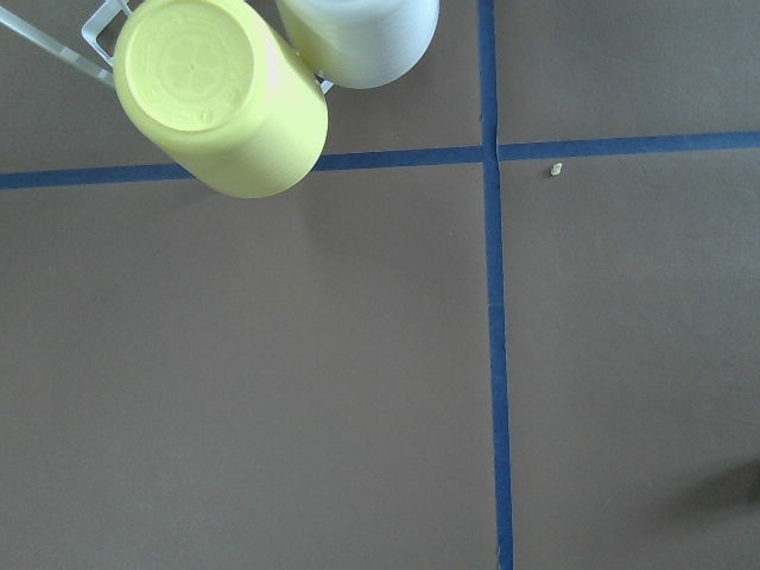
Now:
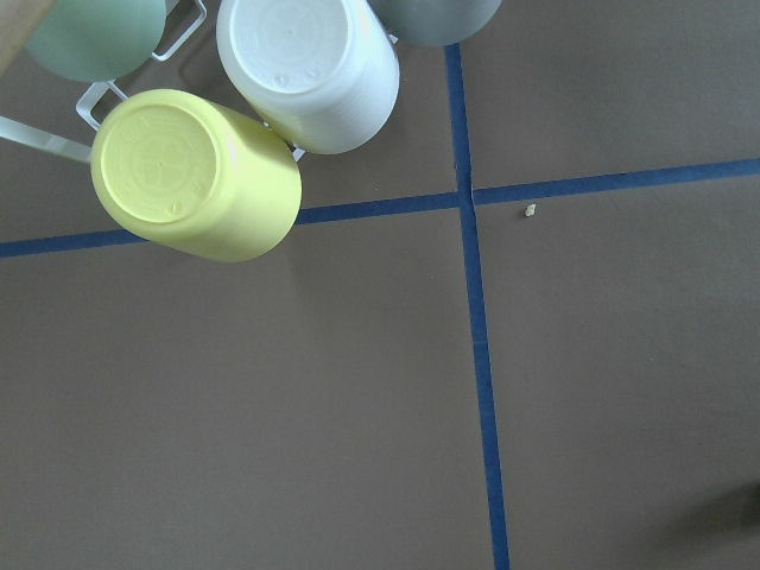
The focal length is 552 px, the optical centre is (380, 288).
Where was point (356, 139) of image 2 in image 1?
[391, 71]
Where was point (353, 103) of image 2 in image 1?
[398, 22]
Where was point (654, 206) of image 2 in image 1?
[683, 172]
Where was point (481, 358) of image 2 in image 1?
[496, 320]
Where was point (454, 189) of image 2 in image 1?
[478, 143]
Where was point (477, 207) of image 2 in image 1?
[502, 163]
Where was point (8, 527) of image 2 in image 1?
out of view
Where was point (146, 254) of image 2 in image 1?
[150, 194]
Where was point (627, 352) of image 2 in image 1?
[645, 320]
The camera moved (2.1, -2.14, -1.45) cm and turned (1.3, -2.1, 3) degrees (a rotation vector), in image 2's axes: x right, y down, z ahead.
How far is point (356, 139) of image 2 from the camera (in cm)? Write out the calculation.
Same point in image 1: (391, 71)
Lens distortion: small
Without the rotation = (391, 71) rotated by (-1.3, 2.1, -3) degrees = (400, 84)
Disparity in y = 84 − 139 = -55 px
Pixels from centre = 84 − 288 = -204 px
Depth = (focal length × move down − pixels from centre × move ahead) / disparity = (552 × (-2.14) − (-204) × (-1.45)) / (-55) = (-1181.28 − 295.8) / (-55) = -1477.08 / (-55) = 26.9 cm
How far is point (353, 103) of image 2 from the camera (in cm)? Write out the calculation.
Same point in image 1: (398, 22)
Lens distortion: small
Without the rotation = (398, 22) rotated by (-1.3, 2.1, -3) degrees = (404, 36)
Disparity in y = 36 − 103 = -67 px
Pixels from centre = 36 − 288 = -252 px
Depth = (focal length × move down − pixels from centre × move ahead) / disparity = (552 × (-2.14) − (-252) × (-1.45)) / (-67) = (-1181.28 − 365.4) / (-67) = -1546.68 / (-67) = 23.1 cm
